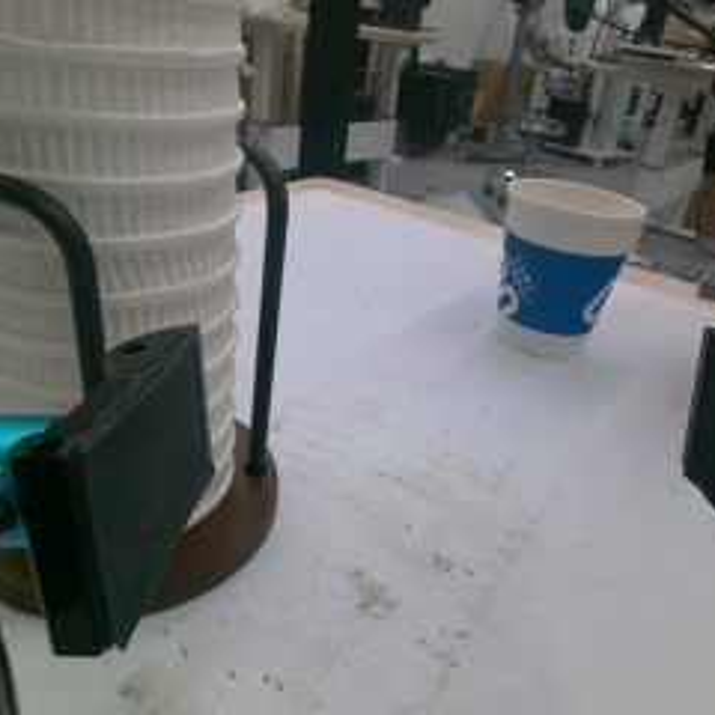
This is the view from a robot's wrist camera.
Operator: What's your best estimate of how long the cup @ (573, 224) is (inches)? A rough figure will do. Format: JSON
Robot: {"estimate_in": 4}
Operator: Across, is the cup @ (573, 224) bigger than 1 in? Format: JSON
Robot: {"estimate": true}
